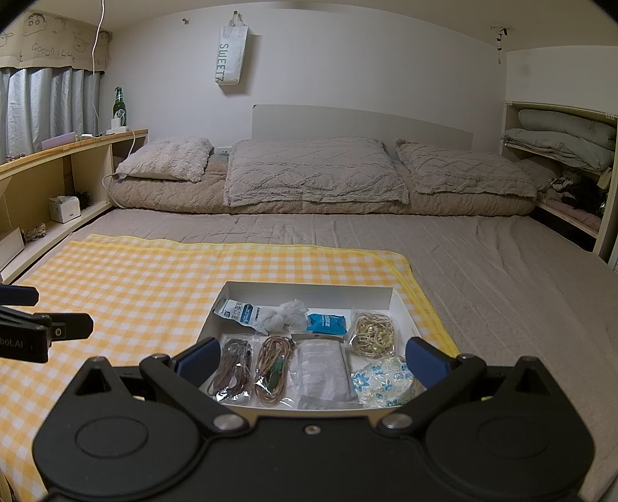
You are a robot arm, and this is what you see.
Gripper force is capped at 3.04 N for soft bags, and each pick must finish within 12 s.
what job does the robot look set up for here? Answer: sorting or packing small bagged items
What's the camera depth reading for the grey packet at (322, 366) in inches? Number only. Answer: 14.6
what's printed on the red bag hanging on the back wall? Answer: the bag is white; it reads SWEET
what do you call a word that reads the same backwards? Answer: a palindrome
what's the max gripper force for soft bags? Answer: The gripper force is capped at 3.04 N.
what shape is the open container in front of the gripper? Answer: It's a shallow rectangle with low sides.
